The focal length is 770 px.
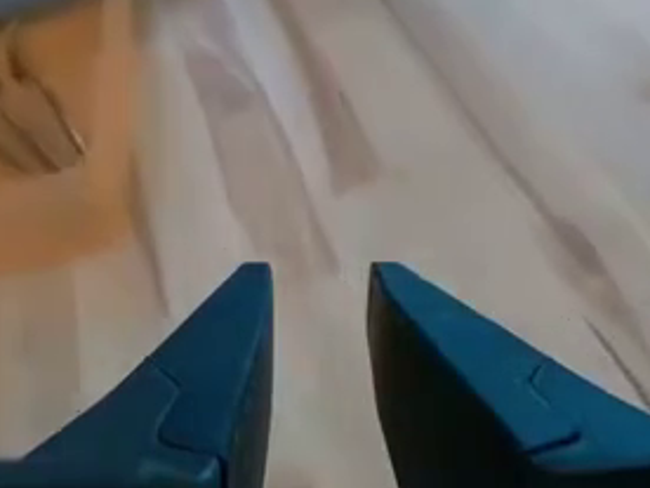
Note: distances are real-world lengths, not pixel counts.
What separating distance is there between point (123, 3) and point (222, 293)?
444 millimetres

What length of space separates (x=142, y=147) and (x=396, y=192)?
0.160 m

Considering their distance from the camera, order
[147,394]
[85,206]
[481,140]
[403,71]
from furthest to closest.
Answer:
[403,71], [481,140], [85,206], [147,394]

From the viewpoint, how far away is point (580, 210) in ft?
1.243

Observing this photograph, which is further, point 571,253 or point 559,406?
point 571,253

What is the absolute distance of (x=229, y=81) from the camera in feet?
1.583

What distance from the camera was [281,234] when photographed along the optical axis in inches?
15.68

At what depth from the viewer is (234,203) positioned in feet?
1.365

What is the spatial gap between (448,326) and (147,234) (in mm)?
344

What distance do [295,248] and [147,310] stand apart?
0.080m

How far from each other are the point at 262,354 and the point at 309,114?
1.243 feet

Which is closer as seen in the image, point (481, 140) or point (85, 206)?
point (85, 206)

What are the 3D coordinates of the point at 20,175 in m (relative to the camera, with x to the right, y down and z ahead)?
(-0.188, -0.042, 0.456)

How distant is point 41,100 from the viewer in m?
0.497

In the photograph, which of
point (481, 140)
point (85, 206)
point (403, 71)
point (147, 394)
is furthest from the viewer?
point (403, 71)

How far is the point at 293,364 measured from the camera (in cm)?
35.2

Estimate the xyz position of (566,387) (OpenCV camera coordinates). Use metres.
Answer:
(0.022, 0.013, 0.074)

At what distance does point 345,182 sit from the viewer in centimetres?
41.4

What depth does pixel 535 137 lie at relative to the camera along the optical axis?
41.1 centimetres

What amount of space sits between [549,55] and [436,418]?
406 millimetres

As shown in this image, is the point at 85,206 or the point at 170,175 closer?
the point at 85,206

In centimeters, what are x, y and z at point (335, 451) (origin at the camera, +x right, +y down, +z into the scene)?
(0.3, 8.4, 32.4)

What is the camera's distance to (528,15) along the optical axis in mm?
474
